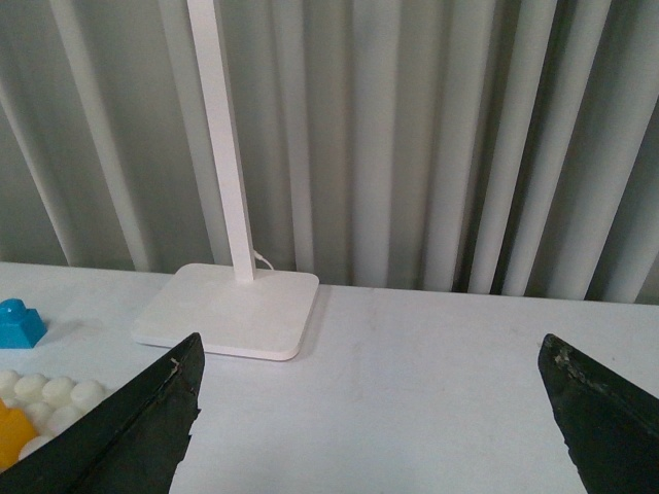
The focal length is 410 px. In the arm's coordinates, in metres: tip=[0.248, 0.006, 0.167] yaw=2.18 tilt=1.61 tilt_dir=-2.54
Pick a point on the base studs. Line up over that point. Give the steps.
Base studs: pixel (57, 393)
Where the gripper would land: below the picture
Error right in the picture: about -0.266 m
Error up in the picture: about 0.192 m
Picture right, in the arm's axes = (cos(yaw), sin(yaw)) = (cos(2.18), sin(2.18)) = (-0.572, 0.820)
Picture up, in the arm's axes = (-sin(yaw), cos(yaw)) = (-0.820, -0.572)
Move = error right * picture right + error up * picture up = -0.266 * (-0.572, 0.820) + 0.192 * (-0.820, -0.572) = (-0.005, -0.328) m
Goal = tip + move = (0.248, 0.006) + (-0.005, -0.328) = (0.243, -0.322) m
Length of the move = sqrt((-0.005)^2 + (-0.328)^2) = 0.328 m
Lined up before the move (within 0.02 m)? 0.328 >= 0.02, so no
